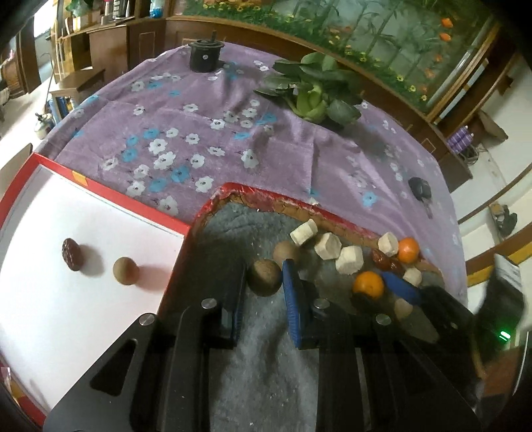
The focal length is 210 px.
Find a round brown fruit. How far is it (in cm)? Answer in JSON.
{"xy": [264, 277], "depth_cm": 11.8}
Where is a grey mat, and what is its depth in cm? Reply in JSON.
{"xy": [266, 358], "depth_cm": 13.9}
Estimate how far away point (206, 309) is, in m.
0.07
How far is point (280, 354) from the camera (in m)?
0.14
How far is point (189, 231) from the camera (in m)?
0.14
